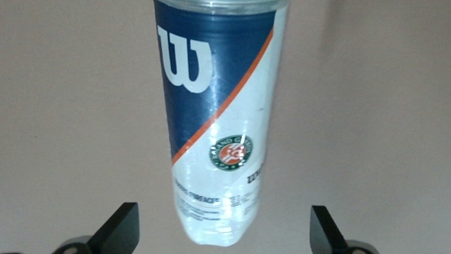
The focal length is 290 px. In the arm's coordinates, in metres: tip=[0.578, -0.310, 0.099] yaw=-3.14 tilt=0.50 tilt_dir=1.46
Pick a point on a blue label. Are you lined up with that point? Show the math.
Blue label: at (209, 51)
Where the gripper would land: (230, 175)
Error right in the image ≈ -0.007 m
Error up in the image ≈ 0.089 m
Image right, in the arm's axes = (cos(yaw), sin(yaw)) = (cos(-3.14), sin(-3.14)) = (-1.000, -0.002)
Image up, in the arm's axes = (-sin(yaw), cos(yaw)) = (0.002, -1.000)
Move = error right × image right + error up × image up = -0.007 × (-1.000, -0.002) + 0.089 × (0.002, -1.000) = (0.007, -0.089) m
Target = tip + move = (0.578, -0.310) + (0.007, -0.089) = (0.585, -0.399) m
Distance to move = √(0.007² + (-0.089)²) = 0.089 m
Lined up (within 0.02 m)? 0.089 ≥ 0.02, so no
